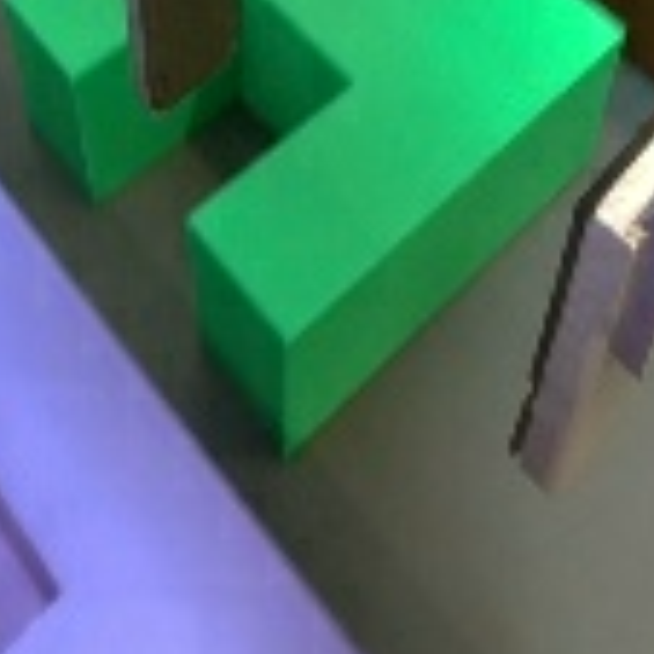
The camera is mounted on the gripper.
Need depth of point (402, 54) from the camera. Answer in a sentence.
From the viewpoint of this photo, point (402, 54) is 20.1 centimetres away.
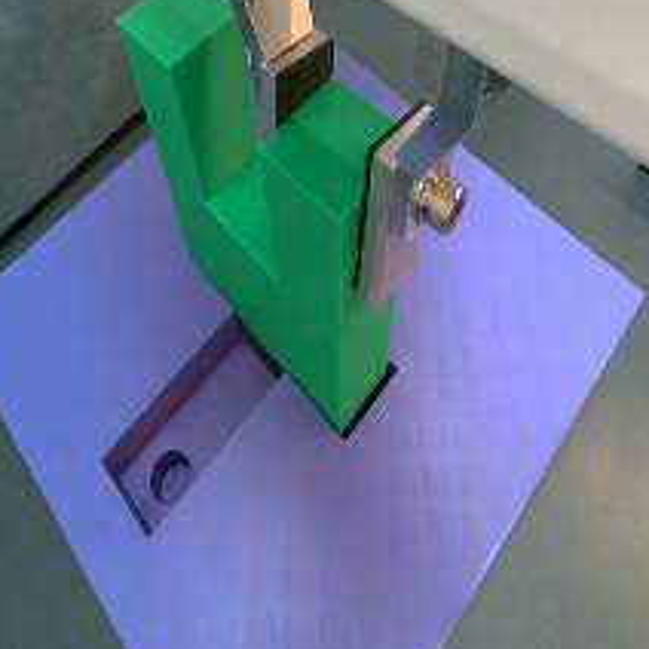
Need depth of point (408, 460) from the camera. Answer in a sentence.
From the viewpoint of this photo, point (408, 460) is 19.3 centimetres away.
